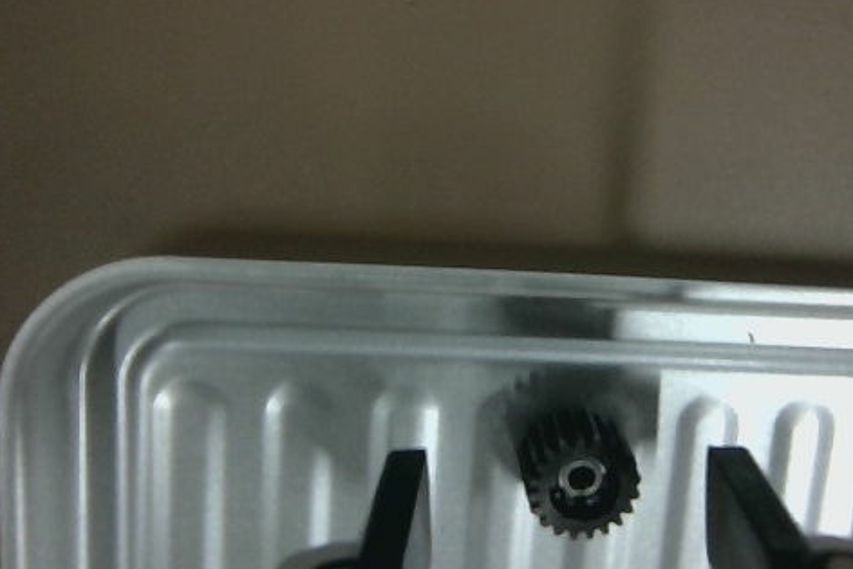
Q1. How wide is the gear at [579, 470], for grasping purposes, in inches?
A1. 0.8 inches.

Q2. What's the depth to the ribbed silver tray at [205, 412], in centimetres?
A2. 15.9 centimetres.

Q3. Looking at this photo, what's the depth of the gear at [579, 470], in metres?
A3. 0.160 metres.

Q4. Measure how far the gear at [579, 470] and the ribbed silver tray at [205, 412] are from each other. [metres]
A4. 0.072 metres.

